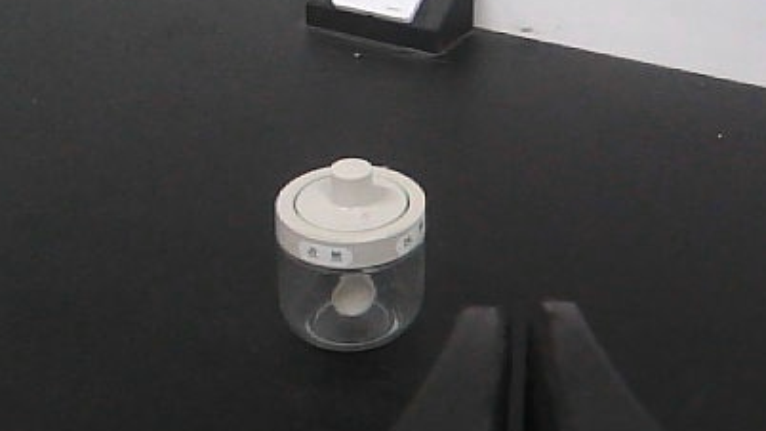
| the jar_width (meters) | 0.074 |
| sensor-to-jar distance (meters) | 0.486 |
